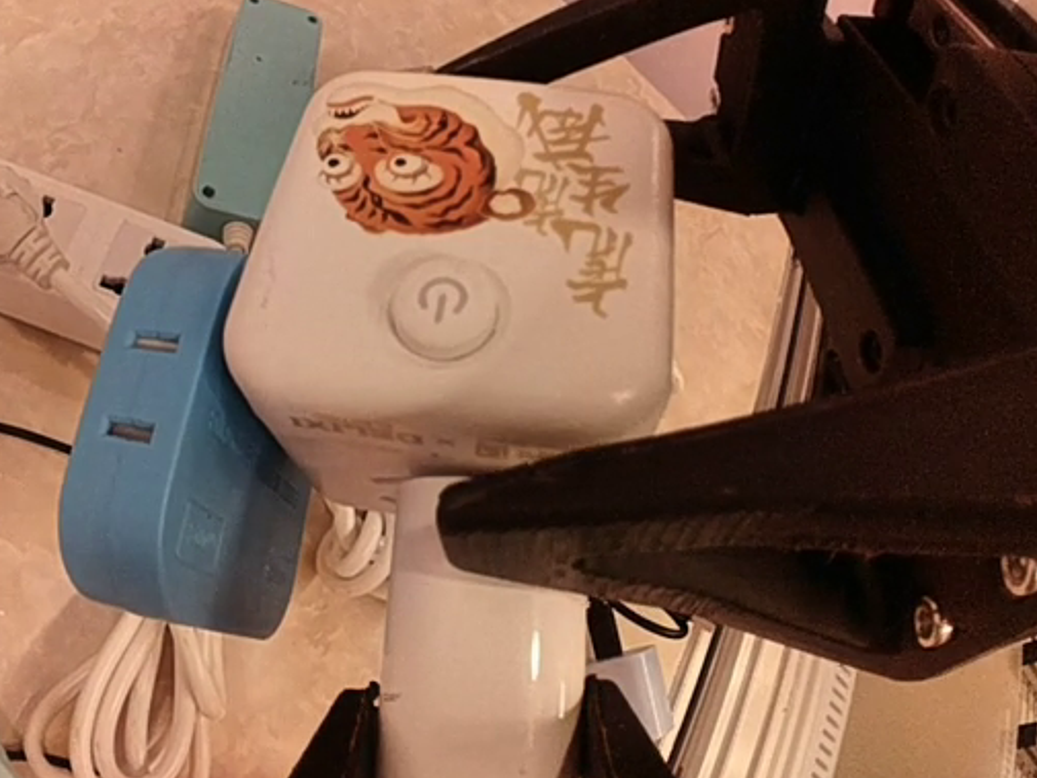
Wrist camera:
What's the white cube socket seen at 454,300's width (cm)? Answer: Just about 5.3 cm.
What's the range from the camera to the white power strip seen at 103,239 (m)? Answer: Roughly 0.254 m.
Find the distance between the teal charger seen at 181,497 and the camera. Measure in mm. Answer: Maybe 85 mm.
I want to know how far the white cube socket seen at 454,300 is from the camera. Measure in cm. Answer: Somewhere near 8.4 cm.
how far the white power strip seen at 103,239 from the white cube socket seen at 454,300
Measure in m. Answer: Roughly 0.222 m.
